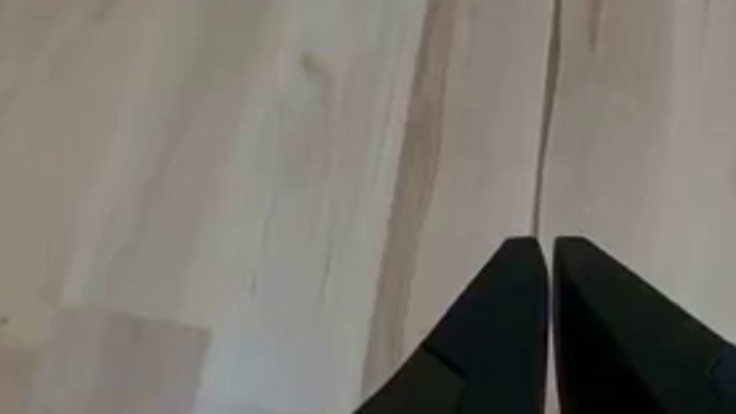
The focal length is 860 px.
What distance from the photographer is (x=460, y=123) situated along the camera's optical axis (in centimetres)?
27.5

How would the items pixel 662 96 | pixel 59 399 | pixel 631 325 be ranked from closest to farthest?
pixel 631 325, pixel 59 399, pixel 662 96

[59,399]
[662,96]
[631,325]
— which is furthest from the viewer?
[662,96]

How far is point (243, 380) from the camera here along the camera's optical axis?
24.9 cm

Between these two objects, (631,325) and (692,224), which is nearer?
(631,325)

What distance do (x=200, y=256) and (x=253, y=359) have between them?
34 millimetres

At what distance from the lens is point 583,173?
0.270m

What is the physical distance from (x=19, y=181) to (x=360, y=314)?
106mm

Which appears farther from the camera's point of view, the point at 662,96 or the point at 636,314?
the point at 662,96

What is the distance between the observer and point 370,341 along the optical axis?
253 millimetres

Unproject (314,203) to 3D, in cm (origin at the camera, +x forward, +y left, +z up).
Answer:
(26.5, 1.5, 0.2)

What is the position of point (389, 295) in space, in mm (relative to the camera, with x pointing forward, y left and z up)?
(257, -7, -26)

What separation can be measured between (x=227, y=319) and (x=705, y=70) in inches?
6.88

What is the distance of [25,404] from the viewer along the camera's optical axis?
0.246 m

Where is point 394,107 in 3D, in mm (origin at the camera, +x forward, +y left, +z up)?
(276, -9, 32)

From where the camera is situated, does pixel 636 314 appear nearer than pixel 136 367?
Yes

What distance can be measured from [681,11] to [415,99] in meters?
0.101

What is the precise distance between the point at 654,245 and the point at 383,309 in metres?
0.086

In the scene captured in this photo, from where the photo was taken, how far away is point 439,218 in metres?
0.265

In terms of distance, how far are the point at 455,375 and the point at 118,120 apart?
0.221 m

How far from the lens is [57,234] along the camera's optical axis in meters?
0.261

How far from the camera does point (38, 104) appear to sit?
0.273 m

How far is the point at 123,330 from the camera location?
253mm
